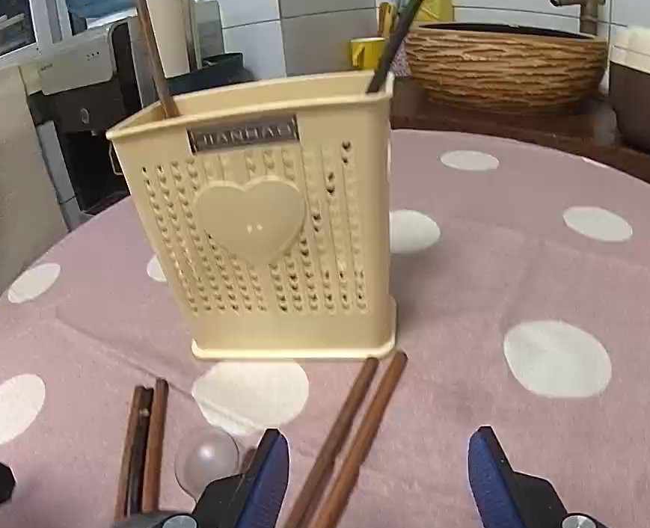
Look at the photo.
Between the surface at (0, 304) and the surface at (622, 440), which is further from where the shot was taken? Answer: surface at (0, 304)
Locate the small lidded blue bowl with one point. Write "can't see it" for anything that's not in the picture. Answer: can't see it
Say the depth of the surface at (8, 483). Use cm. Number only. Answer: 13.5
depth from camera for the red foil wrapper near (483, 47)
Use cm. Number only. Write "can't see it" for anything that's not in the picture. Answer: can't see it
